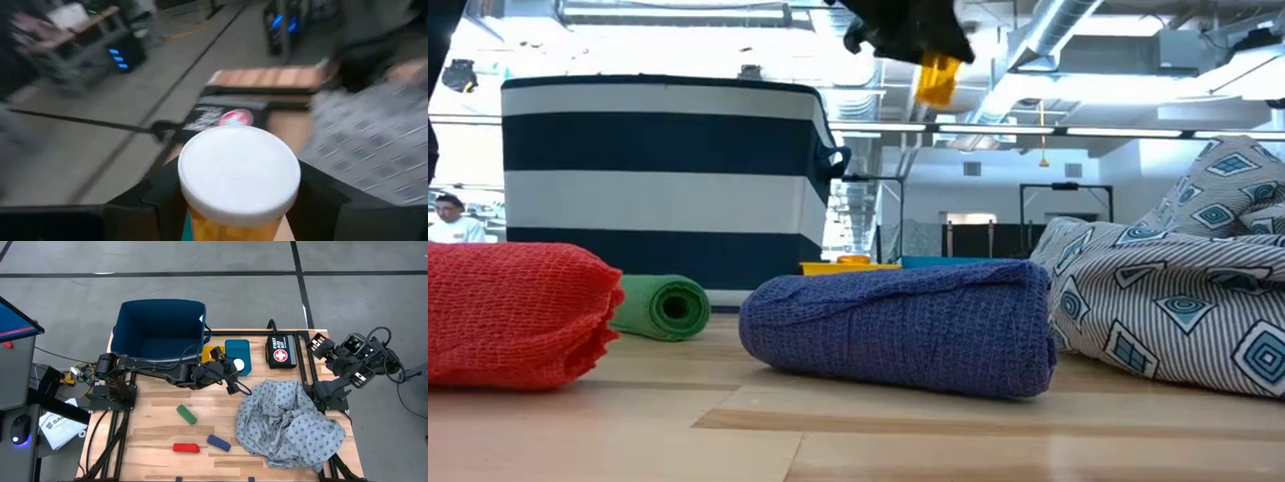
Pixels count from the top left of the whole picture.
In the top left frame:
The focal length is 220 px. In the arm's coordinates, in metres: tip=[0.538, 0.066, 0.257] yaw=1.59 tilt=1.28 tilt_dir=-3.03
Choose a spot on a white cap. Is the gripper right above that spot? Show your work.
White cap: at (238, 170)
Spot straight below the gripper: (235, 160)
Gap right in the image ≈ 0.005 m
Gap up in the image ≈ -0.024 m
Image right, in the arm's axes = (cos(yaw), sin(yaw)) = (cos(1.59), sin(1.59)) = (-0.019, 1.000)
Image up, in the arm's axes = (-sin(yaw), cos(yaw)) = (-1.000, -0.019)
Move = gap right · image right + gap up · image up = 0.005 · (-0.019, 1.000) + (-0.024) · (-1.000, -0.019) = (0.024, 0.005) m
Goal = tip + move = (0.538, 0.066) + (0.024, 0.005) = (0.562, 0.071) m
Distance to move = √(0.024² + 0.005²) = 0.025 m
Lined up (within 0.02 m)? 0.025 ≥ 0.02, so no
